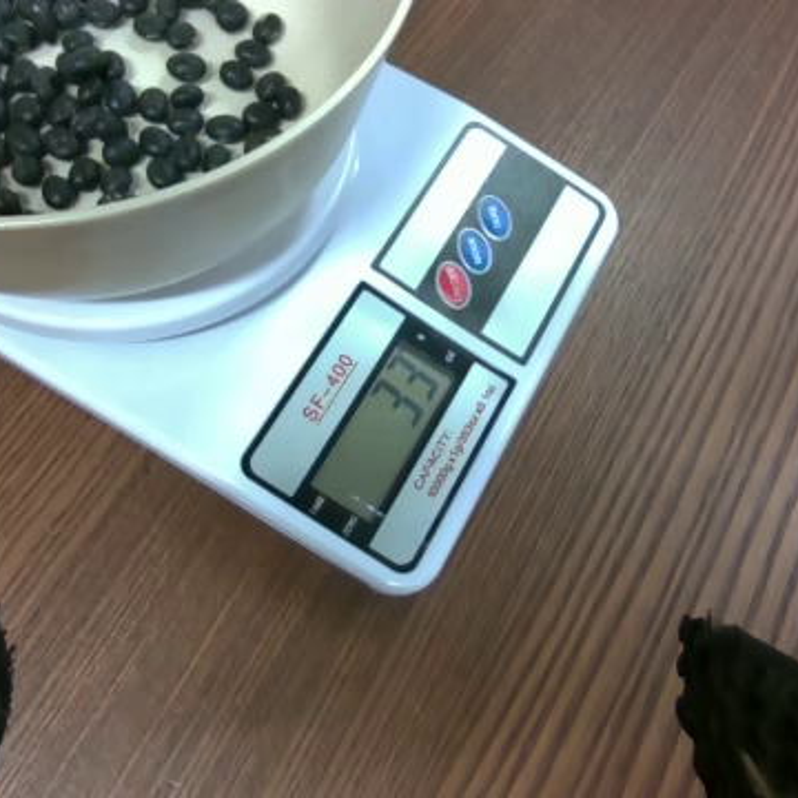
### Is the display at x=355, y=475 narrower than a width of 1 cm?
No

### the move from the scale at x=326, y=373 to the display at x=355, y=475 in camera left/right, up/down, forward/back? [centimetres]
Right 0.8 cm, down 2.9 cm, back 0.6 cm

